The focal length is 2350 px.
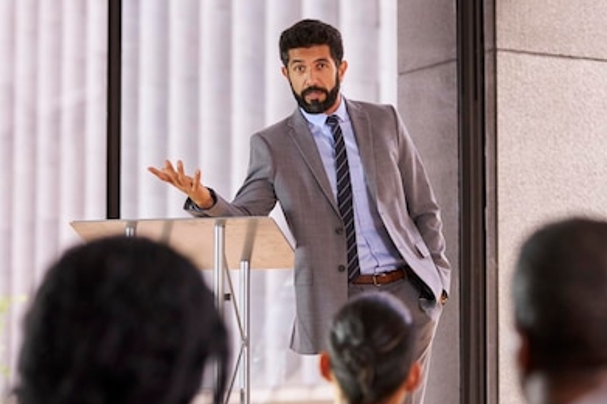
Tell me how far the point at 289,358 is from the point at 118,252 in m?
8.23

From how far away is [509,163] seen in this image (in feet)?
34.0

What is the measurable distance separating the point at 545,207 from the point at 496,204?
8.7 inches

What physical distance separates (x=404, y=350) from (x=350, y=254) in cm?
479

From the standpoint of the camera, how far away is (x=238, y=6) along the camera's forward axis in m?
10.8

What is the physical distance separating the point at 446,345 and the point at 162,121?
1692 millimetres

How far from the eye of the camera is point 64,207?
1080cm

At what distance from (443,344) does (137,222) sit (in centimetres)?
305

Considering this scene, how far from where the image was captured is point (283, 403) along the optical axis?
10603mm

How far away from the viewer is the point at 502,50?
1034cm

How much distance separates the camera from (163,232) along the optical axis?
7787mm

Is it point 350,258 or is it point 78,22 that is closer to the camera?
point 350,258

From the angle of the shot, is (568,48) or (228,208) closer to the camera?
(228,208)

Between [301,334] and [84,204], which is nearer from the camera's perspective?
[301,334]

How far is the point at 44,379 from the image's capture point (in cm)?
249

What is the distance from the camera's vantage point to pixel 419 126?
1055cm

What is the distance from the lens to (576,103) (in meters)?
10.4

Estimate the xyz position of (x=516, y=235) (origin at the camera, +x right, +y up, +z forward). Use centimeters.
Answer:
(94, -15, 1038)

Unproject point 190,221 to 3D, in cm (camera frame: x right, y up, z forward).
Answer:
(-37, -6, 768)

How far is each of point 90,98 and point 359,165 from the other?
2076 millimetres

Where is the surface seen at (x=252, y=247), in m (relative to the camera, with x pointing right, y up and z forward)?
(-0.18, -0.16, 8.37)
